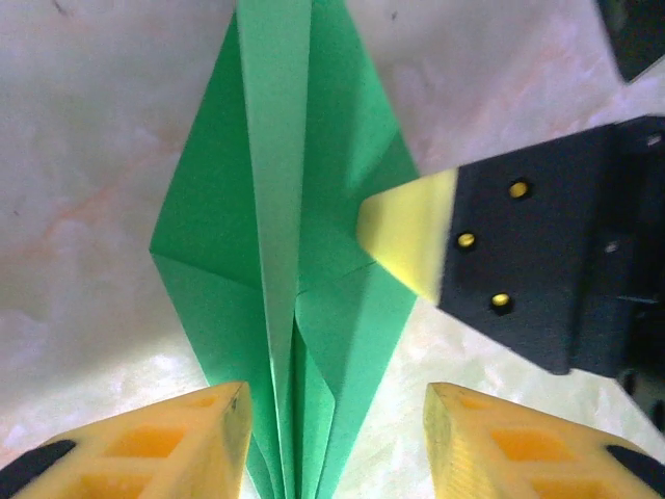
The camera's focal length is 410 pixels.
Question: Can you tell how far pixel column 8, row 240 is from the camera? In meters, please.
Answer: Pixel column 8, row 240 sits about 0.104 meters away.

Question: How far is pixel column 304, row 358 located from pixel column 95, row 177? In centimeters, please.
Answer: Roughly 7.9 centimeters.

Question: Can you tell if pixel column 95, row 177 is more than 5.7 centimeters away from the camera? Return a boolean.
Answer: True

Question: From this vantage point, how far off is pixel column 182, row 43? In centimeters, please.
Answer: Depth: 11.9 centimeters.

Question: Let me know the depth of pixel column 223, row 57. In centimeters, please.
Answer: 12.3 centimeters, roughly.

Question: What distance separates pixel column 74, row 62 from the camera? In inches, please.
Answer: 4.2 inches from the camera.

